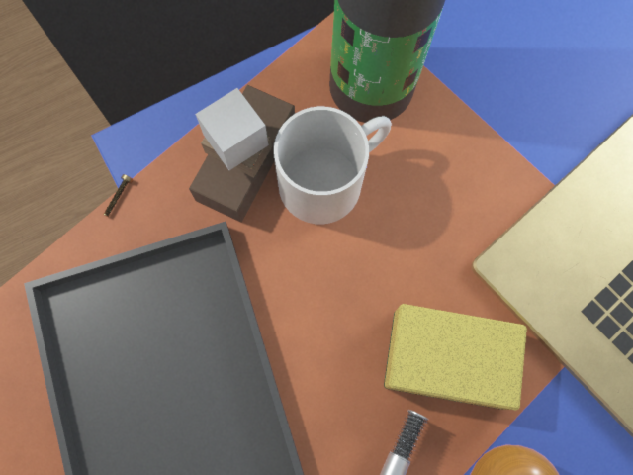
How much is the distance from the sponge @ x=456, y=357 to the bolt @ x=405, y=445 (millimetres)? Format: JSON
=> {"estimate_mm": 86}
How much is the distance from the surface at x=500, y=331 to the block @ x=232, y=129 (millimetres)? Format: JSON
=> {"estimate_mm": 288}
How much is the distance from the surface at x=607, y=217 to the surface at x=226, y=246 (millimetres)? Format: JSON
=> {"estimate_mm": 364}
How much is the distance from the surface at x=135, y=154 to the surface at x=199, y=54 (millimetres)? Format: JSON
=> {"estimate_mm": 494}
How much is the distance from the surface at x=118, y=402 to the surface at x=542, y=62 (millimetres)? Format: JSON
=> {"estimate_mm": 539}
